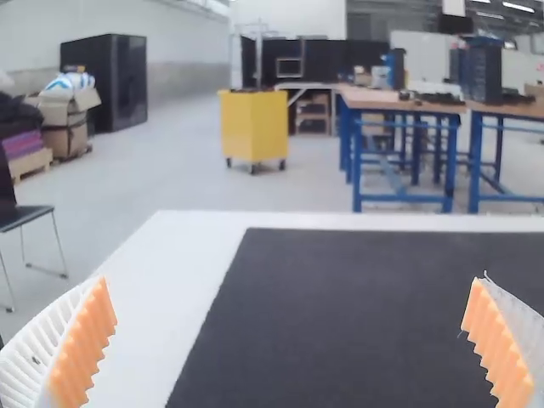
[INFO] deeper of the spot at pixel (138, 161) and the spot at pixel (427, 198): the spot at pixel (138, 161)
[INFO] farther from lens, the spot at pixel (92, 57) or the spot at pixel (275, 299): the spot at pixel (92, 57)
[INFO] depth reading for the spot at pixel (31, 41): 4.7 metres
